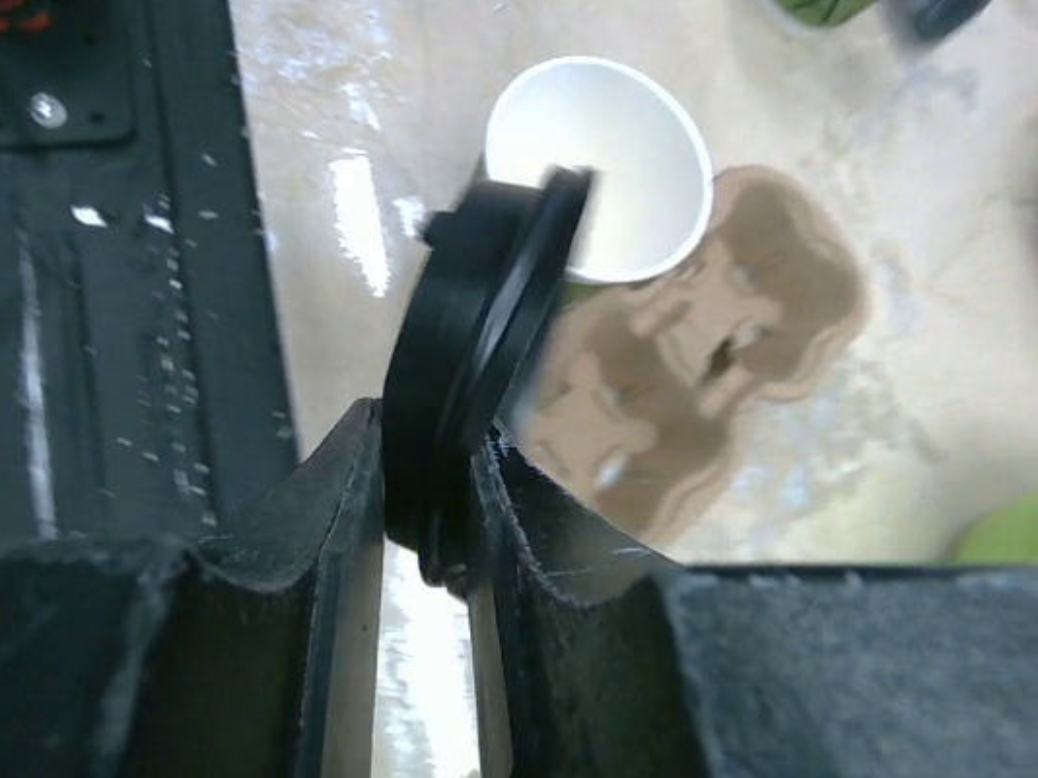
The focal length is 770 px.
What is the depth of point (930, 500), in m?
0.40
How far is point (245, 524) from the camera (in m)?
0.09
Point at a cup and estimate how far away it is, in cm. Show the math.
Location: (595, 113)
Edge pixels: (535, 67), (667, 268)
Size in the image = √((667 − 535)² + (268 − 67)²) = 240 px
True size ≈ 8.9 cm
Distance = focal length × true size ÷ size in the image = 770 × 8.9 ÷ 240 = 28.6 cm
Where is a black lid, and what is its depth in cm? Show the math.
Location: (483, 304)
Edge pixels: (413, 547), (514, 185)
Size in the image = √((514 − 413)² + (547 − 185)²) = 376 px
True size ≈ 6.6 cm
Distance = focal length × true size ÷ size in the image = 770 × 6.6 ÷ 376 = 13.5 cm
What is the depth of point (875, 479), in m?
0.40
